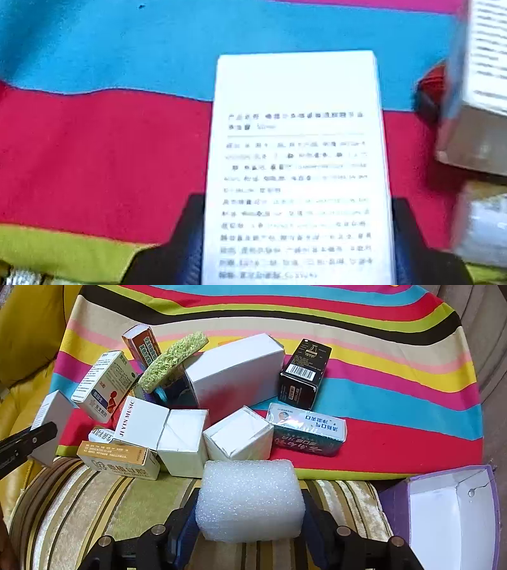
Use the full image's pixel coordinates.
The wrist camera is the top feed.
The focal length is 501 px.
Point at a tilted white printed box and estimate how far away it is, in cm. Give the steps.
Pixel: (297, 213)
Opposite edges: (204, 226), (392, 219)
Size in pixels = √((392 - 204)² + (226 - 219)²) = 188 px
Real size ≈ 4.1 cm
Distance = focal length · real size / size in pixels = 501 · 4.1 / 188 = 10.9 cm
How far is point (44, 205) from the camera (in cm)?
18.6
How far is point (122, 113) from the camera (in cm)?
21.4
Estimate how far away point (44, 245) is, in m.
0.179
